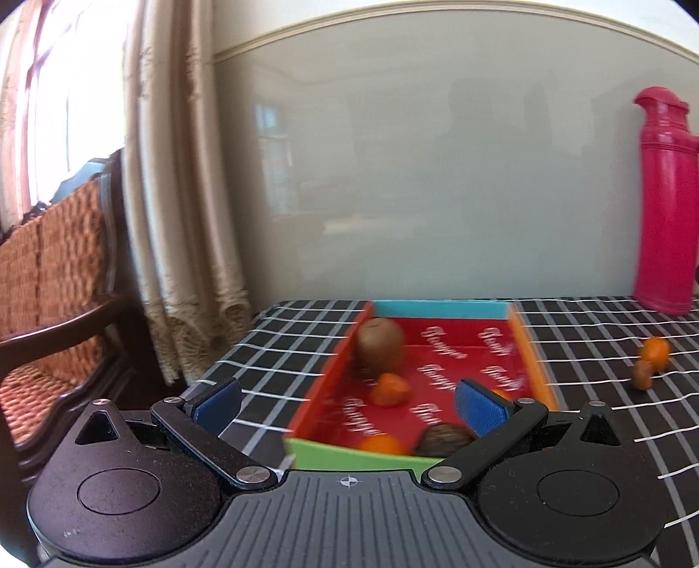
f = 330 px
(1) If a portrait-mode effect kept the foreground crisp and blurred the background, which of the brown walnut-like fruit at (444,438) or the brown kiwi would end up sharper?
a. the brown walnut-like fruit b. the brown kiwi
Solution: a.
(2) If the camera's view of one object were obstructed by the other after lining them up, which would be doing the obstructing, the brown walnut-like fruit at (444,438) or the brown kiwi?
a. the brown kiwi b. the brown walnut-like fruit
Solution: b.
